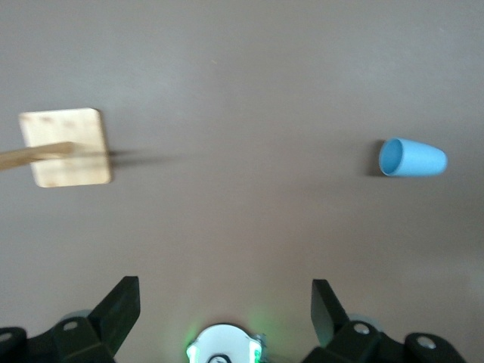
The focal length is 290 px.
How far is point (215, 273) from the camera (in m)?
0.707
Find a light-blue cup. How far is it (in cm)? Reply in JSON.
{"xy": [404, 158], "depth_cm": 56.4}
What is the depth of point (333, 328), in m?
0.115
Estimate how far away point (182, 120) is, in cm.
61.9
